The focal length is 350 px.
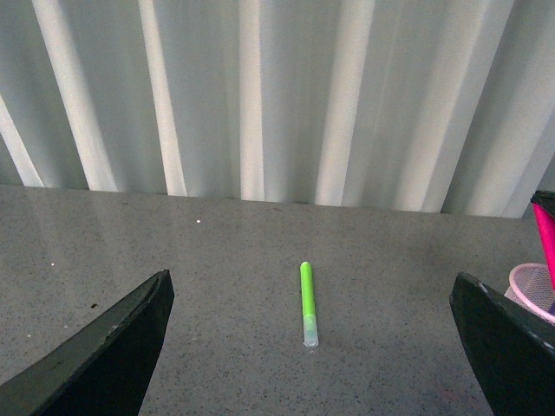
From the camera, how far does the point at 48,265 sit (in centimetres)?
49.8

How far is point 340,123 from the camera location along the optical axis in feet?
1.913

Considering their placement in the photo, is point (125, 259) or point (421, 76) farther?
point (421, 76)

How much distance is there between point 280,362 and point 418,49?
1.646 ft

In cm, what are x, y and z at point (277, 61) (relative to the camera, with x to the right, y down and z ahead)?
(0.1, -23.9, 54.3)

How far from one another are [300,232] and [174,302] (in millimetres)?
243

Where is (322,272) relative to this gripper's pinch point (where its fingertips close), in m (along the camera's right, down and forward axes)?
(0.057, 0.066, 0.407)

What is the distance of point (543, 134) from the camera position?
56.7cm

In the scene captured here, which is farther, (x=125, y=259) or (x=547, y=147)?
(x=547, y=147)

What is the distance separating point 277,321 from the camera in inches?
16.78

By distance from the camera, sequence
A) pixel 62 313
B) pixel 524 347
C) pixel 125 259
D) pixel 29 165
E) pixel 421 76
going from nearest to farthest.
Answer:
pixel 524 347 → pixel 62 313 → pixel 125 259 → pixel 421 76 → pixel 29 165

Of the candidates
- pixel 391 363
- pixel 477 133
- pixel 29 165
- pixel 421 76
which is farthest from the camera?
pixel 29 165

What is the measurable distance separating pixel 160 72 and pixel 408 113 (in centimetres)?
42.0

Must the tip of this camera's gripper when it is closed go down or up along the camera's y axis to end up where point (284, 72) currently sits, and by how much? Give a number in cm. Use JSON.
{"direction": "up", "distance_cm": 24.8}

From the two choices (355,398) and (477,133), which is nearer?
(355,398)

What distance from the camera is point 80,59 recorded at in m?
0.551

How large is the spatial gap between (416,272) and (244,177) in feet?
1.139

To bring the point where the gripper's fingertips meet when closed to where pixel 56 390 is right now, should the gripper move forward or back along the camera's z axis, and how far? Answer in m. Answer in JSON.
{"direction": "back", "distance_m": 0.044}

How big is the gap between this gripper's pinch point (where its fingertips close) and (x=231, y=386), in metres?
0.300

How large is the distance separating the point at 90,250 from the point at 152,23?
0.353 meters

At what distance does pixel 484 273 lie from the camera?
0.523m

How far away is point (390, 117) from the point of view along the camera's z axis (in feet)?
1.984

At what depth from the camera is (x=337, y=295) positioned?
1.542ft

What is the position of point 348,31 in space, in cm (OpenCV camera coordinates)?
(10.6, -27.0, 51.2)

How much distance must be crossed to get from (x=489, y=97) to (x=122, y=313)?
670mm

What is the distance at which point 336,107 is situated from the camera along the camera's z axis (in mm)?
575

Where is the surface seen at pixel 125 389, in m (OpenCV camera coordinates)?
(-0.033, 0.039, 0.076)
